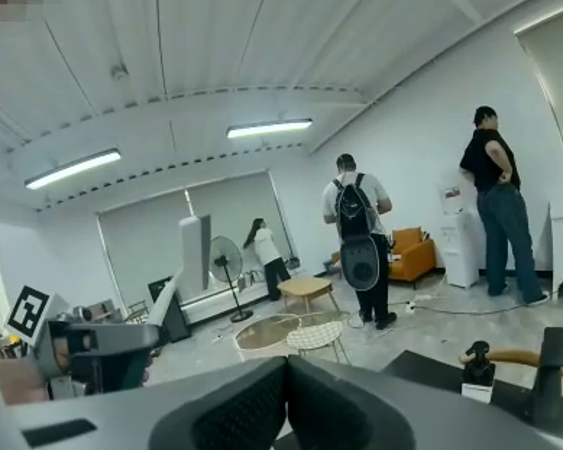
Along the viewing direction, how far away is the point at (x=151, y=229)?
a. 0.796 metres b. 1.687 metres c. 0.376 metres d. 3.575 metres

d.

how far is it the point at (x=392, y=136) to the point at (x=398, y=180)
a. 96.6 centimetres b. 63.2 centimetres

b.

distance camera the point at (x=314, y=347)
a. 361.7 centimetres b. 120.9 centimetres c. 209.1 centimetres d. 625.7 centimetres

b.

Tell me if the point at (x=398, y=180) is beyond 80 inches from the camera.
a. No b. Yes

b.

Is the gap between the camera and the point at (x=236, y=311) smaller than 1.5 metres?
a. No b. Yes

a.

